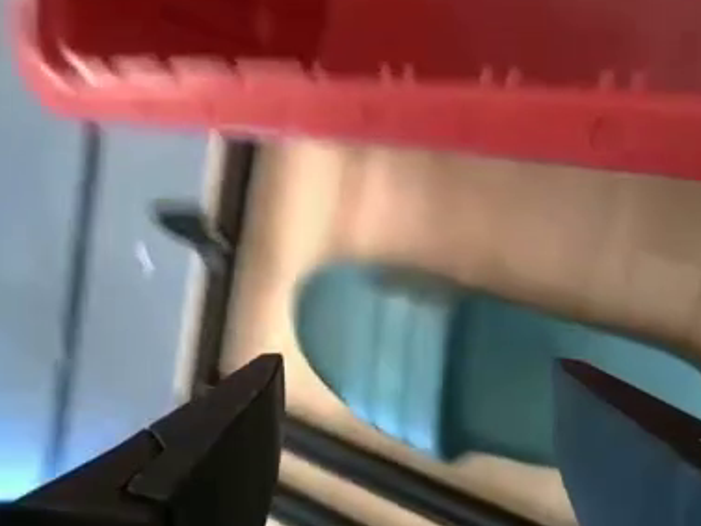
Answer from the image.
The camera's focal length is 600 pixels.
What's the z-distance of the surface at (x=527, y=398) from the camera?
Answer: 0.34 m
How far away from the viewer does the surface at (x=114, y=372) sit?
Answer: 2.01 m
how far away is the surface at (x=555, y=65) from the surface at (x=694, y=220)
Answer: 0.11 m
distance camera the surface at (x=56, y=348)
Answer: 2.15 m
